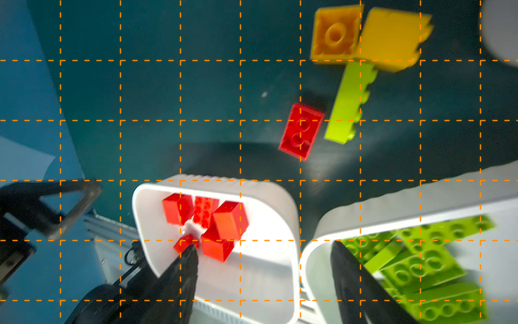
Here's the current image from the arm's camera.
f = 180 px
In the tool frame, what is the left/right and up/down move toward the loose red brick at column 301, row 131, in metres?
right 0.044 metres, then up 0.018 metres
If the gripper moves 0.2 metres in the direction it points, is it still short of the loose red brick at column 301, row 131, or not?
nope
